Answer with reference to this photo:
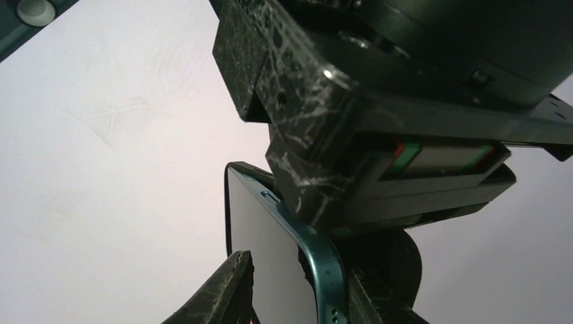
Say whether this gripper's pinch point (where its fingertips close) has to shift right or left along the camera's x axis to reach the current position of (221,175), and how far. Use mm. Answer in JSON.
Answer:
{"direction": "left", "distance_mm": 102}

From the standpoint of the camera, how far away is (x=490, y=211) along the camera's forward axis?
0.401 meters

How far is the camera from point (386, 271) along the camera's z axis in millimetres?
91

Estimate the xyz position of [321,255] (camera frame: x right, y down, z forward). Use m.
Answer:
(0.010, 0.027, 0.085)

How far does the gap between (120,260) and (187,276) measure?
0.354 ft

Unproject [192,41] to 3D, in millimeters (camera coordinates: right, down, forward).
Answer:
(-163, -206, 500)

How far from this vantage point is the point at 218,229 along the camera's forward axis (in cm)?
43.2

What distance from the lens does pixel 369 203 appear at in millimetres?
68

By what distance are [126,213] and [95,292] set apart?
0.120m

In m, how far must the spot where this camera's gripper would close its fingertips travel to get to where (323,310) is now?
0.019

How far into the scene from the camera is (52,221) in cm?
45.5

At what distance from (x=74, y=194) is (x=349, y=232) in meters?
0.518

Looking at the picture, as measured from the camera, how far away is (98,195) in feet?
1.504

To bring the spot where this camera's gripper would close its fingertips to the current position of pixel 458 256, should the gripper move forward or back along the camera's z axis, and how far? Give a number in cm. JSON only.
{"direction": "forward", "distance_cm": 29.8}

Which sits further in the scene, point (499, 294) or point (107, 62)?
point (107, 62)

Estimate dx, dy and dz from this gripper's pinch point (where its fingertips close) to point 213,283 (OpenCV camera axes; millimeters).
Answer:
(-19, -5, -26)

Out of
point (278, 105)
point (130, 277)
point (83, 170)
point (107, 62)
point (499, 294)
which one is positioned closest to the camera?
point (278, 105)

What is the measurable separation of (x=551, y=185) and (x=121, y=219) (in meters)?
0.626

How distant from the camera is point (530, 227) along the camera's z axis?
393mm

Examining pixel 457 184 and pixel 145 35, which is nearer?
pixel 457 184

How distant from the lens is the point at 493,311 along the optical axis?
1.239 ft

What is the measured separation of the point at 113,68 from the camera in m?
0.502

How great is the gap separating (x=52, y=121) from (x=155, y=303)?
351 millimetres

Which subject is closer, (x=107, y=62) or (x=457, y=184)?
(x=457, y=184)

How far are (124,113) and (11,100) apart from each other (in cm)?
21.1

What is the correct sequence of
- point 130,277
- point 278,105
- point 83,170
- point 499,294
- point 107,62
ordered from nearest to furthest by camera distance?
1. point 278,105
2. point 499,294
3. point 130,277
4. point 83,170
5. point 107,62

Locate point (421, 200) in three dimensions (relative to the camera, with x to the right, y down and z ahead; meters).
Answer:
(0.036, 0.011, 0.079)
